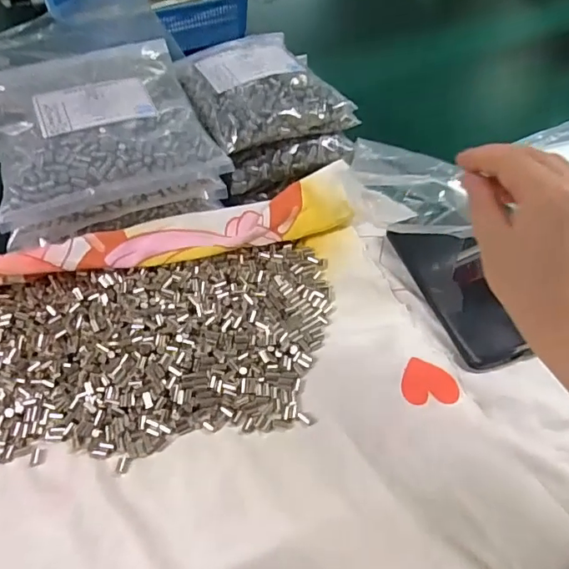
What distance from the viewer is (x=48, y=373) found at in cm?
39.2

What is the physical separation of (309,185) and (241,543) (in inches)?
12.43

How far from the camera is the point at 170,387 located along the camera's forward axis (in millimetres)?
384

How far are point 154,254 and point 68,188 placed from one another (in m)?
0.086

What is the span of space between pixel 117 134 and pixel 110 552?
1.054 feet

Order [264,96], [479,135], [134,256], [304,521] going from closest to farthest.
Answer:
1. [304,521]
2. [134,256]
3. [264,96]
4. [479,135]

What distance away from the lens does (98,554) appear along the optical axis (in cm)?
31.8

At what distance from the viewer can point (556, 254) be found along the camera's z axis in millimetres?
272

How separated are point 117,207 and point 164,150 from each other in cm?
6.6

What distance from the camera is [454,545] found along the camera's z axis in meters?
0.317

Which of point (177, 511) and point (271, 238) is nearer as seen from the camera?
point (177, 511)

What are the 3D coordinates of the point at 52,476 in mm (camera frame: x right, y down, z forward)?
(-164, 136, 352)

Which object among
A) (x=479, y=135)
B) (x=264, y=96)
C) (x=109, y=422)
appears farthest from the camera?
(x=479, y=135)

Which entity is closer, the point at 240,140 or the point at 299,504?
the point at 299,504

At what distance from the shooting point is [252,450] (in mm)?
362

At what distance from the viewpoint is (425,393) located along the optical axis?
1.266 ft

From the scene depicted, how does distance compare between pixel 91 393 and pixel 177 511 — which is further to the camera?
pixel 91 393

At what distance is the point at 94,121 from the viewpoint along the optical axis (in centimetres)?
43.4

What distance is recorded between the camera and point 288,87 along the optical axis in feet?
1.616

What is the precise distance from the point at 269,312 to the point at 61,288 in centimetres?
18.1

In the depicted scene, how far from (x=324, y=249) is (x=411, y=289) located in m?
0.093

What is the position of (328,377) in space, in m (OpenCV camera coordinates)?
(0.035, 0.074, 0.398)

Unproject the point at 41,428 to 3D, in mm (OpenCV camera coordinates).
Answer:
(-180, 107, 370)
